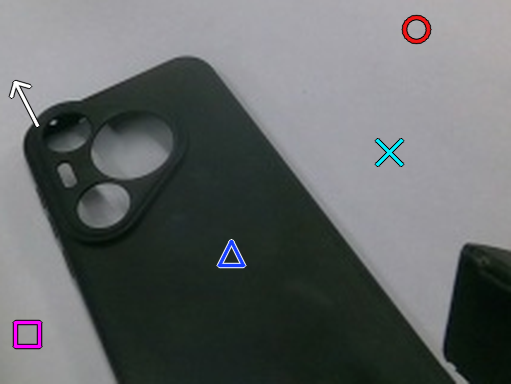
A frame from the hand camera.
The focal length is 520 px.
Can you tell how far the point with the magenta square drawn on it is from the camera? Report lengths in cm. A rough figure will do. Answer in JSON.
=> {"value_cm": 15}
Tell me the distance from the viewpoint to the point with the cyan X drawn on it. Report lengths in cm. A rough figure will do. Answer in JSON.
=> {"value_cm": 19}
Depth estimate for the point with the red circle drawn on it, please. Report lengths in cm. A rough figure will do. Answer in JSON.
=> {"value_cm": 22}
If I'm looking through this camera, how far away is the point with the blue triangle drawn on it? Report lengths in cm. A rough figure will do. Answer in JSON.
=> {"value_cm": 16}
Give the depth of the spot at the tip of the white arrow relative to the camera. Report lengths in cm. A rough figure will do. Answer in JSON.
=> {"value_cm": 21}
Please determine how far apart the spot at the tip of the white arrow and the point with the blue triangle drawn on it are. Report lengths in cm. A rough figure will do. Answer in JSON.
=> {"value_cm": 13}
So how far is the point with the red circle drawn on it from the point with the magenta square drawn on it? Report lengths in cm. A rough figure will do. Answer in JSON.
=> {"value_cm": 18}
